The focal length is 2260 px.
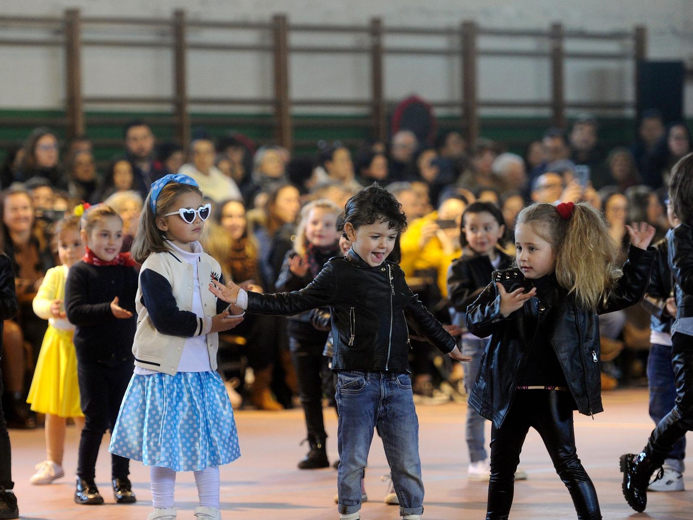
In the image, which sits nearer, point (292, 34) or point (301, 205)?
point (301, 205)

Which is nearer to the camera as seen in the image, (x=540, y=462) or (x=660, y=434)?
(x=660, y=434)

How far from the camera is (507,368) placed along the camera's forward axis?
291 inches

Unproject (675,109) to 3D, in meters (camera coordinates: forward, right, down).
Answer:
(28.60, 4.16, -1.90)

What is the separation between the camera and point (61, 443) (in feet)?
35.8

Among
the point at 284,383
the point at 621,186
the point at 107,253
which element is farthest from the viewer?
the point at 621,186

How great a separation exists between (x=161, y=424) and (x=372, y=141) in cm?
1642

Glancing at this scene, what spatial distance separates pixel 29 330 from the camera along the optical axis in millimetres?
15018

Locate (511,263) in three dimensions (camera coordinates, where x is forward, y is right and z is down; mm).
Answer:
(9007, 660, 13)

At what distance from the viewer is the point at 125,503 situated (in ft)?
31.5

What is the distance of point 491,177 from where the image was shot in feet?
73.7

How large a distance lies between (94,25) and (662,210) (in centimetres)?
844

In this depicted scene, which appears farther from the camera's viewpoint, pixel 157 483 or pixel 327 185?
pixel 327 185

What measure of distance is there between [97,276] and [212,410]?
1843 mm

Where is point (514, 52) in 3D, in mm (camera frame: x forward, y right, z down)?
(28329, 2106, -2604)

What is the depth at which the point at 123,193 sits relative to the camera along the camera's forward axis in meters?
15.2

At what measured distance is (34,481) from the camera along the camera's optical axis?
35.0 feet

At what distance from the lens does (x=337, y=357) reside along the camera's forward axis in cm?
808

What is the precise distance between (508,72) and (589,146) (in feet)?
10.4

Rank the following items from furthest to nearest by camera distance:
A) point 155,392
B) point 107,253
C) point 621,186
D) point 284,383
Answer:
point 621,186 → point 284,383 → point 107,253 → point 155,392

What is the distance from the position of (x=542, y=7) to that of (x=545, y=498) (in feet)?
65.0

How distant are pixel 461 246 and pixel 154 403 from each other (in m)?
3.08

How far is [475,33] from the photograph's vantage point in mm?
27746
